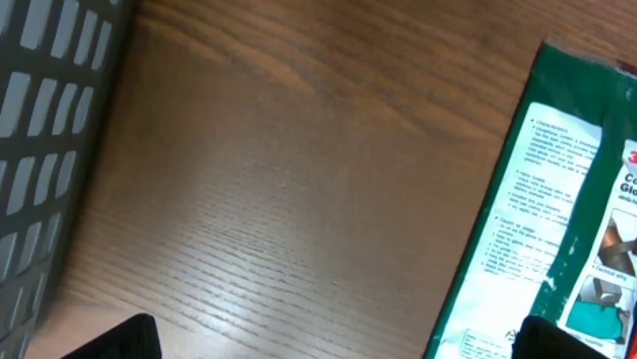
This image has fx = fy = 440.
Q1. In m, how far is the green pack from the fingertips along x, y and z, given camera axes x right, y down, z forward? Positive values mean it lies in that axis's positive direction from the fingertips.
A1. 0.182, -0.057, 0.195

